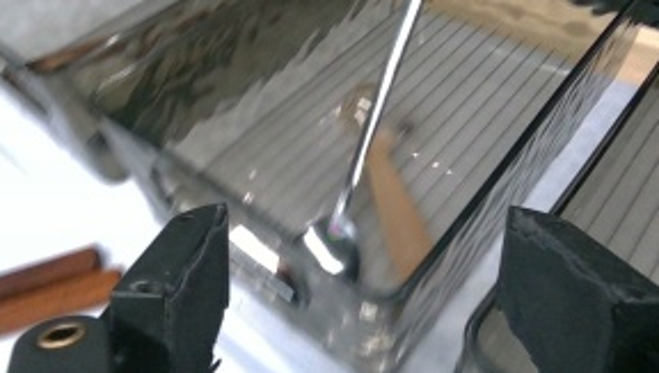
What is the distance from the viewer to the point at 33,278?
22.6cm

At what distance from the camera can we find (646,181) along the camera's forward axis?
25.2 cm

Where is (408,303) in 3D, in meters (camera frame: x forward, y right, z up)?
(0.147, 0.023, -0.035)

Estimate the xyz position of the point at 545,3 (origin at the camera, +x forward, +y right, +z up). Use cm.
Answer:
(31.7, 13.5, 11.4)

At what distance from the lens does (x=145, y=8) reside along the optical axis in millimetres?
391

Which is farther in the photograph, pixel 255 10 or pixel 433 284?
pixel 255 10

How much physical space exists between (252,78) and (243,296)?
13.0cm

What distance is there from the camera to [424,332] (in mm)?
204

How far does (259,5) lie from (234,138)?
76mm

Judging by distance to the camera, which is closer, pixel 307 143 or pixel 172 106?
pixel 172 106

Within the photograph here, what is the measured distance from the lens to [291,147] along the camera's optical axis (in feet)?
0.928

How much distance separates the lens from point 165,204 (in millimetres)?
218

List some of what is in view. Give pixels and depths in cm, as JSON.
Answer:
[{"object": "spoon", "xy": [369, 168], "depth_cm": 26.8}]

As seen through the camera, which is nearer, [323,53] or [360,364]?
[360,364]

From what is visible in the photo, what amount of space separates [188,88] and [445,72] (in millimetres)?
158

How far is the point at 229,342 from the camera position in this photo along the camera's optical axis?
0.211 meters

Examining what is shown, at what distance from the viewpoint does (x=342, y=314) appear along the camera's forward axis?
0.536 ft

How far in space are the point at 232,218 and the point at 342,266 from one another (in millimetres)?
77
